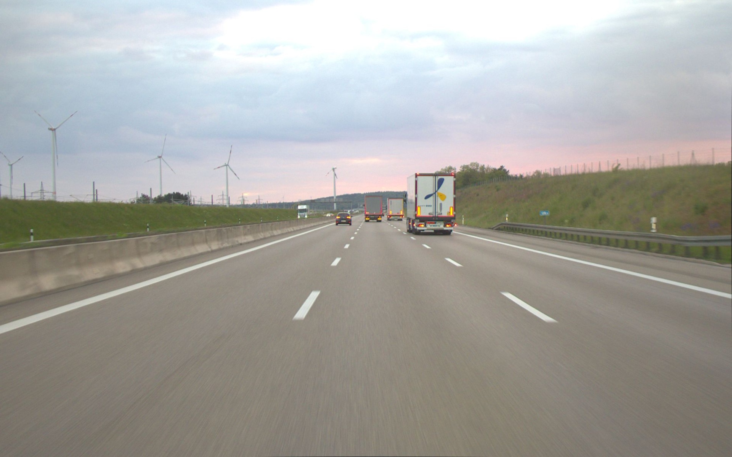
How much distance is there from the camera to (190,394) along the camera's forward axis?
1078cm

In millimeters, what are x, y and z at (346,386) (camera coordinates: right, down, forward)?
(-144, 1389, 11210)

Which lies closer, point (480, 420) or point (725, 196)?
point (480, 420)

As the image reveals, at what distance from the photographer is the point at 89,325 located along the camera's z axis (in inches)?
681

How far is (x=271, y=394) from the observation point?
35.1ft

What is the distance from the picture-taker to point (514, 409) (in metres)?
9.99

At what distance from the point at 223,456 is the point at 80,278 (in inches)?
697

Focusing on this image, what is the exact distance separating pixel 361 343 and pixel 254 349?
133cm

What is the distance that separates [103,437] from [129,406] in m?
1.28

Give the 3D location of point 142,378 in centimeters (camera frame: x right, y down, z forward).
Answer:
(-200, 139, 1182)

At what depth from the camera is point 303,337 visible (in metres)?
15.6

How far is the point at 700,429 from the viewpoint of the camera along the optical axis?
9099 millimetres

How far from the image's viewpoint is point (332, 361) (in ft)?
43.3

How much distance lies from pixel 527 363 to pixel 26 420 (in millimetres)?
5428

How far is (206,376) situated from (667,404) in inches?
164

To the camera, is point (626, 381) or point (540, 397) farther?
point (626, 381)

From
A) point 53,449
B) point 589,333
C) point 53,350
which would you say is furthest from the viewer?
point 589,333

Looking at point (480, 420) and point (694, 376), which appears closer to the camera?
point (480, 420)

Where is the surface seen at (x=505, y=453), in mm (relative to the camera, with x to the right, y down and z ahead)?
(884, 1421, 8131)

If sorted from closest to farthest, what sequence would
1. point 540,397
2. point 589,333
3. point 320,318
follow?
point 540,397 → point 589,333 → point 320,318

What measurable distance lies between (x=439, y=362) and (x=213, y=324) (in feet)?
16.7

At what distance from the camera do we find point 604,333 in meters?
16.3

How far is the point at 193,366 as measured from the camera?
41.8ft
